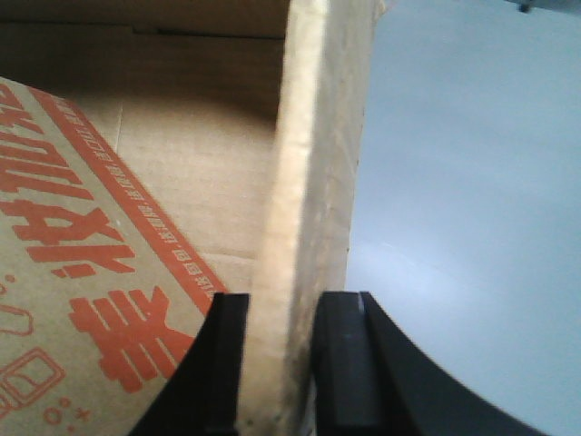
| distant one of point column 142, row 283, point column 116, row 80 | point column 116, row 80 |
| which farther point column 62, row 119 or point column 398, row 281 | point column 398, row 281 |
| point column 256, row 127 distance from viewpoint (cm) | 28.7 |
